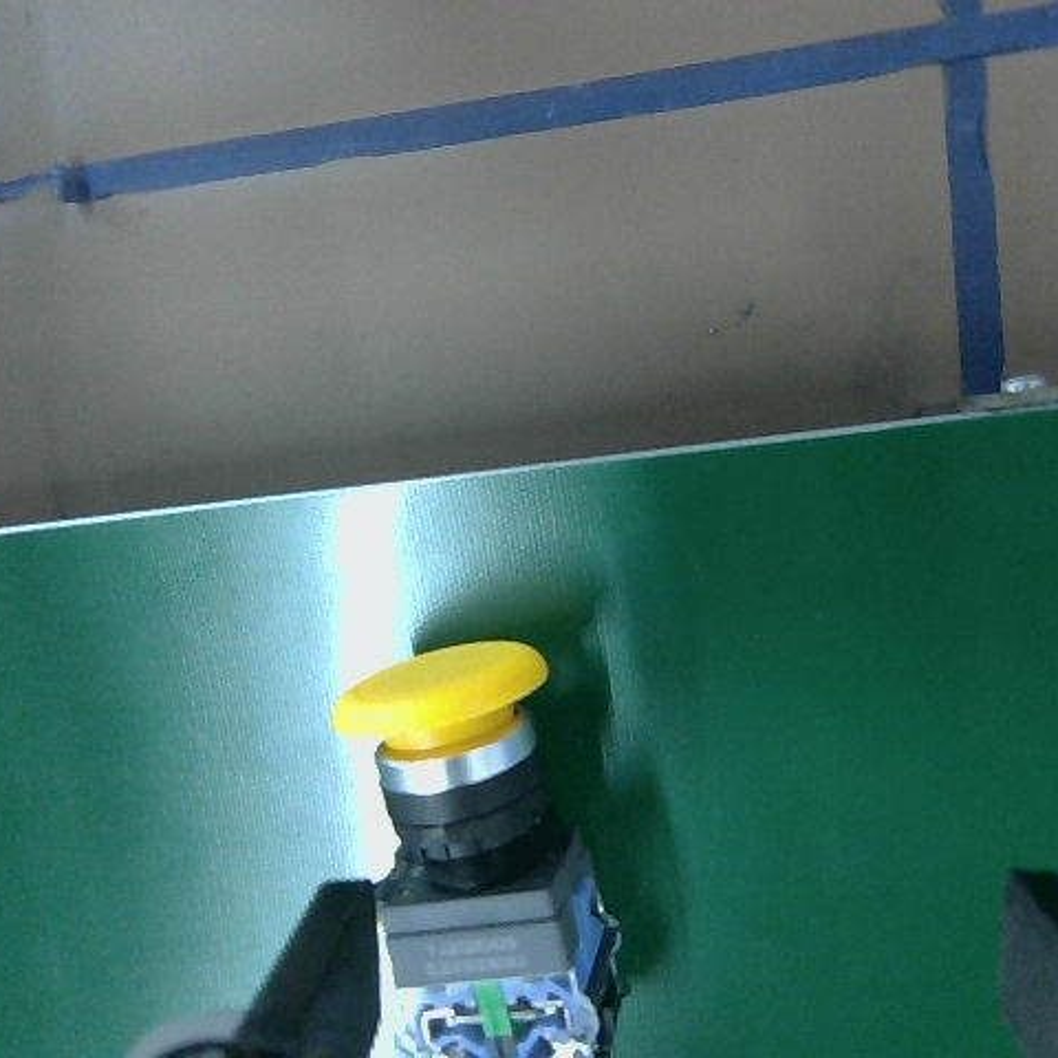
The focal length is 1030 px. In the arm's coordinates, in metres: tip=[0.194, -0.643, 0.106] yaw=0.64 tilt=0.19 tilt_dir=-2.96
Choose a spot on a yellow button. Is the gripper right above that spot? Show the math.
Yellow button: at (452, 772)
Where the gripper would land: (705, 819)
Offset right in the picture ≈ -0.041 m
Offset up in the picture ≈ 0.015 m
Picture right, in the arm's axes = (cos(yaw), sin(yaw)) = (cos(0.64), sin(0.64)) = (0.802, 0.597)
Picture up, in the arm's axes = (-sin(yaw), cos(yaw)) = (-0.597, 0.802)
Move = offset right · picture right + offset up · picture up = -0.041 · (0.802, 0.597) + 0.015 · (-0.597, 0.802) = (-0.042, -0.012) m
Target = tip + move = (0.194, -0.643) + (-0.042, -0.012) = (0.152, -0.655) m
Length of the move = √((-0.042)² + (-0.012)²) = 0.044 m
Lined up (within 0.02 m)? 0.044 ≥ 0.02, so no
